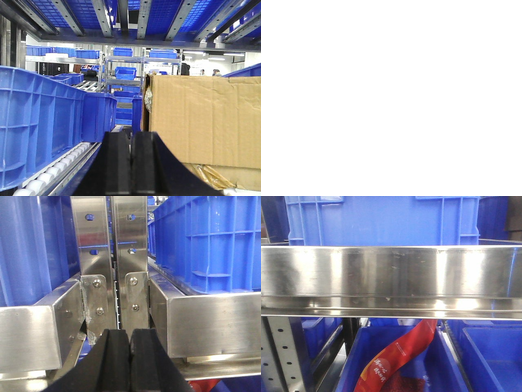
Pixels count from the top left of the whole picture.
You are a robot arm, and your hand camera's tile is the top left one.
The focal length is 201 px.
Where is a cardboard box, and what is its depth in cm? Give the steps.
Pixel: (204, 118)
Endpoints: (204, 164), (205, 76)
Size in the image = √((205 - 204)² + (164 - 76)²) = 88 px
Real size ≈ 15.6 cm
Depth = focal length × real size / size in the image = 201 × 15.6 / 88 = 35.6 cm
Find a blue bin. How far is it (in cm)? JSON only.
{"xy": [41, 130], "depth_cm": 35.9}
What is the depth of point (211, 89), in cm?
37.0
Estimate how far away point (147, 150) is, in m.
0.094
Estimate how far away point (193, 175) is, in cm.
7.5
